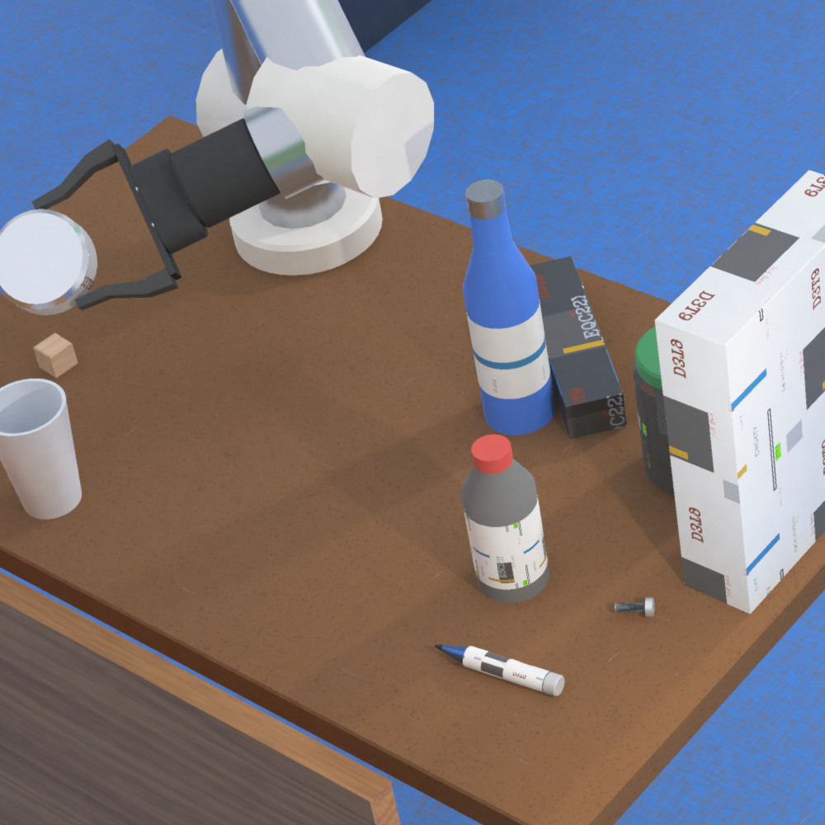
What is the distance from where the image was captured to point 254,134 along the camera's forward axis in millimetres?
2155

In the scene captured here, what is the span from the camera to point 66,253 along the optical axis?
7.179 feet

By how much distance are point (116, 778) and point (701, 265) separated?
179.5 cm

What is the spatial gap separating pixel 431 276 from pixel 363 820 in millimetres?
833

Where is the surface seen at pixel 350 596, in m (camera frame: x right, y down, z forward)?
(-0.049, 0.146, 2.088)

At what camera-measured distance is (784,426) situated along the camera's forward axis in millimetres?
1950

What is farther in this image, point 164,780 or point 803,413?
point 803,413

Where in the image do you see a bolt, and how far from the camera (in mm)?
(637, 607), 2018 mm

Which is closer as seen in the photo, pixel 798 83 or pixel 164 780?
pixel 164 780

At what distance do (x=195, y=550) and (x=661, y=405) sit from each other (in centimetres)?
40.2

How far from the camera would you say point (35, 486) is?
2.181 metres

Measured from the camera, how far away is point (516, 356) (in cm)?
215.0

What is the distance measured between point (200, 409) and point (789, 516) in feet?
1.822

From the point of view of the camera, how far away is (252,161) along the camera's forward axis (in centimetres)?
215.9

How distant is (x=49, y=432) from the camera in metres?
2.146

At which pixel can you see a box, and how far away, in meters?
(577, 353), 2.215 meters

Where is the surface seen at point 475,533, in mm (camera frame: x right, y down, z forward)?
(48, 92, 2020)

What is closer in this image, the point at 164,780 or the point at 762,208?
the point at 164,780

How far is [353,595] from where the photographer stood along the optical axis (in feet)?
6.852
